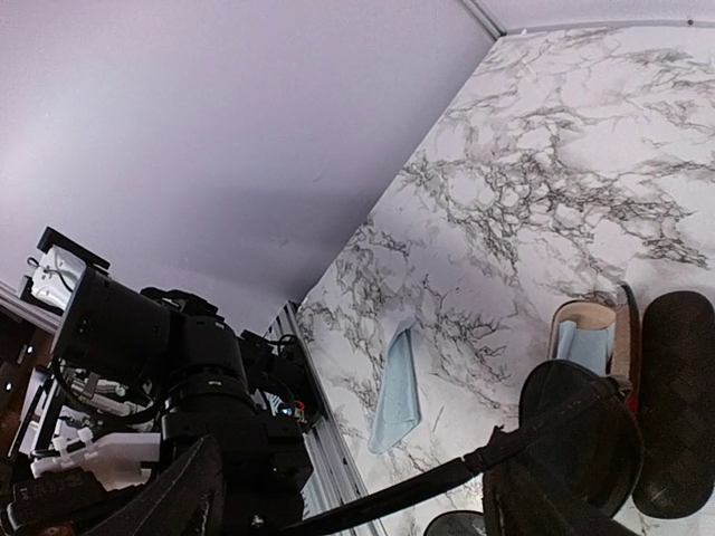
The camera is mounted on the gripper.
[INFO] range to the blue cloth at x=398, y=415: 408 millimetres.
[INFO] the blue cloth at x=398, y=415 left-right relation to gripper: Right.
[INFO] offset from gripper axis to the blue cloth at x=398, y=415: Right: 56 millimetres, then down: 242 millimetres.
